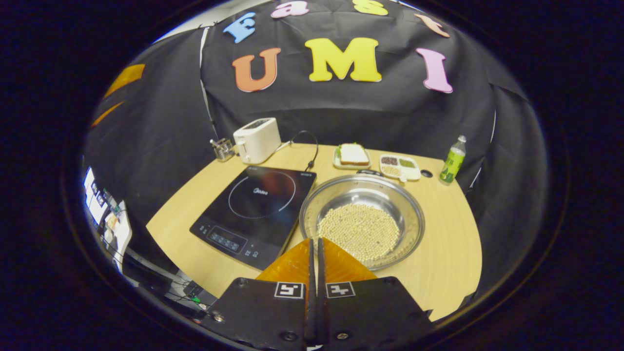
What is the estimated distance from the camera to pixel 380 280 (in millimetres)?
65

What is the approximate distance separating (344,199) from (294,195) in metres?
0.137

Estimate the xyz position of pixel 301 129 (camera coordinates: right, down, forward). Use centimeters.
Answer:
(-6.6, -31.2, 83.5)

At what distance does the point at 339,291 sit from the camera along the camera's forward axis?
61mm

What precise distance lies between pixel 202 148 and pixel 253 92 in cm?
47.2

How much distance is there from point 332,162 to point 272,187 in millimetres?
289

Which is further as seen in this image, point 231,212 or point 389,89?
point 389,89

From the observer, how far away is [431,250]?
26.7 centimetres

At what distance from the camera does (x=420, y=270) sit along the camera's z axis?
0.765 feet

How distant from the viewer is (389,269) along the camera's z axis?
258mm

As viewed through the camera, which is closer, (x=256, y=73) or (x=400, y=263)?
(x=400, y=263)

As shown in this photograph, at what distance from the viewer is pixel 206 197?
1.568ft

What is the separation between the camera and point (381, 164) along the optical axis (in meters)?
0.564

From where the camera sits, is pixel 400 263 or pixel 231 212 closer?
pixel 400 263

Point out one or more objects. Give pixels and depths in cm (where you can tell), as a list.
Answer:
- white toaster (257, 139): 58.2 cm
- black induction cooktop (256, 207): 37.4 cm
- sandwich (352, 156): 58.5 cm
- pot (361, 220): 38.0 cm
- wooden worktop (448, 243)
- green bottle (453, 161)

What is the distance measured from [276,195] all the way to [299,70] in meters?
0.685

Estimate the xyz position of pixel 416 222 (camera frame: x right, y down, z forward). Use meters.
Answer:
(0.239, 0.113, 0.293)

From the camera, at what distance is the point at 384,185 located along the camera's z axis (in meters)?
0.391
